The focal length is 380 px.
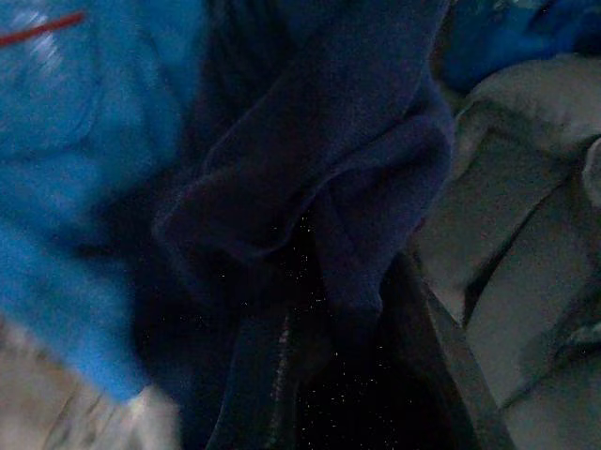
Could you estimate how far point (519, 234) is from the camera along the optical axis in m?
0.61

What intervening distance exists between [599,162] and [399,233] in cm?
54.2

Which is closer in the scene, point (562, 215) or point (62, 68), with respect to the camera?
point (62, 68)

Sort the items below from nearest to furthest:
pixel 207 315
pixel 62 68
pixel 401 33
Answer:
1. pixel 401 33
2. pixel 207 315
3. pixel 62 68

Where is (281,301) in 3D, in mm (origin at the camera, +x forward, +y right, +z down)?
(65, -3, 14)

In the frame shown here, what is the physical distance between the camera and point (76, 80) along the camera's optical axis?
36.9cm

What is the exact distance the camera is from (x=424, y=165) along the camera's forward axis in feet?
0.21

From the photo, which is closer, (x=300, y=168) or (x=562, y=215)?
(x=300, y=168)

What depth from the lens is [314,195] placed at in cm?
6.7

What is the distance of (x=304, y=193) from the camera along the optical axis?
67 mm

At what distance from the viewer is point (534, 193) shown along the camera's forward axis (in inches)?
22.15

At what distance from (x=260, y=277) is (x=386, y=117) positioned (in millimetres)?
37

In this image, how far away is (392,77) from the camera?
6.3cm

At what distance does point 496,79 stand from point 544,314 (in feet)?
1.26

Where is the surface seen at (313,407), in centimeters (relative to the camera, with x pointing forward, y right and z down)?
(6.1, 0.2, 3.0)

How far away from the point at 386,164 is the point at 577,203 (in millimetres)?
555

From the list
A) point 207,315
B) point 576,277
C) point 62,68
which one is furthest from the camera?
point 576,277

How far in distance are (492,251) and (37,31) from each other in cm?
70.3

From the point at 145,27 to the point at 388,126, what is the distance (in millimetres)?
413

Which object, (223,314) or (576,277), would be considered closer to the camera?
(223,314)

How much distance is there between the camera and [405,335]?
60 mm

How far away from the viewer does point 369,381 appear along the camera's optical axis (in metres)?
0.06

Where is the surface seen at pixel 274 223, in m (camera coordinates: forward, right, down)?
(0.069, -0.005, 0.000)
